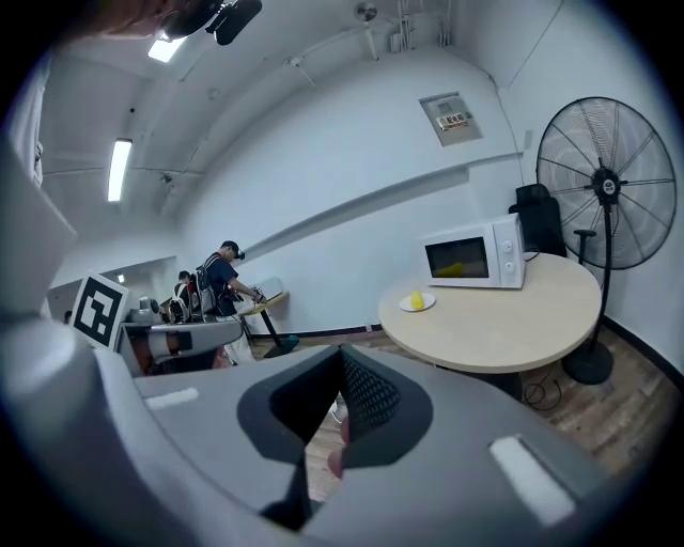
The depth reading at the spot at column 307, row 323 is 2.14 m.
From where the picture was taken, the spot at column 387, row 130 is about 1.22 m away.
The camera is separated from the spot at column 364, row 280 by 1.76 m.
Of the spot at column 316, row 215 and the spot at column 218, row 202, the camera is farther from the spot at column 218, row 202.
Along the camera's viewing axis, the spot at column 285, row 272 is 2.10 m out.
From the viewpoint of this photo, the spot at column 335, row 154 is 1.42 m away.
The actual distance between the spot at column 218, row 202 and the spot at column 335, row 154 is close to 2.03 m.
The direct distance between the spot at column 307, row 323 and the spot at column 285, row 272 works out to 0.75 m.
